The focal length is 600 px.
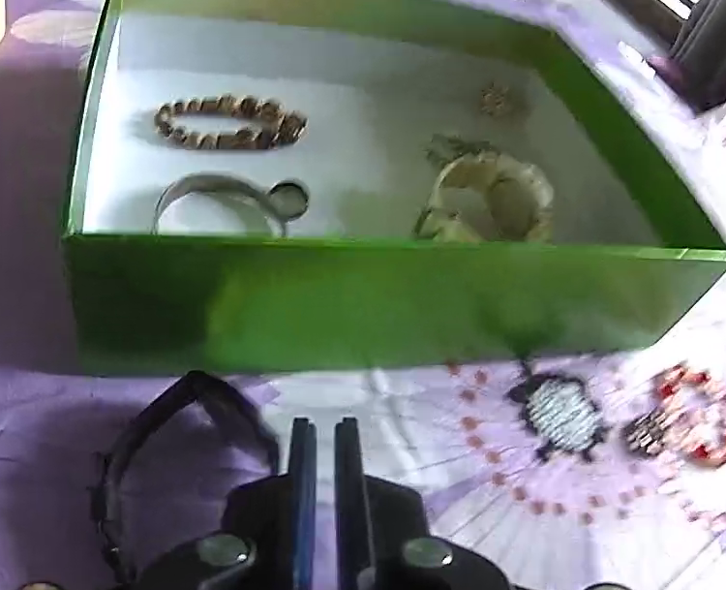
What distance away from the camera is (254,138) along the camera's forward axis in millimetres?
290

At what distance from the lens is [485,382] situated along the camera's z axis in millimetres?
245

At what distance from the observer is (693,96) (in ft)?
6.474

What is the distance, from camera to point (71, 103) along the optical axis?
27.8 cm

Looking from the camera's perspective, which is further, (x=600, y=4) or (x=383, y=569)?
(x=600, y=4)

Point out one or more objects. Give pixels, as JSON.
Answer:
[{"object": "black band", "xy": [169, 445]}, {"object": "pale bracelet", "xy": [489, 195]}, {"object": "silver bangle", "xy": [219, 202]}, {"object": "brown bead bracelet", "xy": [229, 121]}]

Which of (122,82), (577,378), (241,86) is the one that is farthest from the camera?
(241,86)

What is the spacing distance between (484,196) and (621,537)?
0.180 meters

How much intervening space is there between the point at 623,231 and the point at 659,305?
0.070 m

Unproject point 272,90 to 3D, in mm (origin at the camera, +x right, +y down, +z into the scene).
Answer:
(-52, -119, 331)

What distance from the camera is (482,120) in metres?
0.379

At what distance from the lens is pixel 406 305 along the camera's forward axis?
0.199 metres

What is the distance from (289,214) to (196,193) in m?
0.044

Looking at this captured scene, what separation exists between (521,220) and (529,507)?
0.457 ft

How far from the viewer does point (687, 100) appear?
6.390 ft

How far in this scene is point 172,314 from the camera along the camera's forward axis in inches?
6.81

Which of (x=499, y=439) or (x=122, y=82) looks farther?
(x=122, y=82)

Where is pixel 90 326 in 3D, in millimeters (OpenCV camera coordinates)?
(-83, 10, 169)
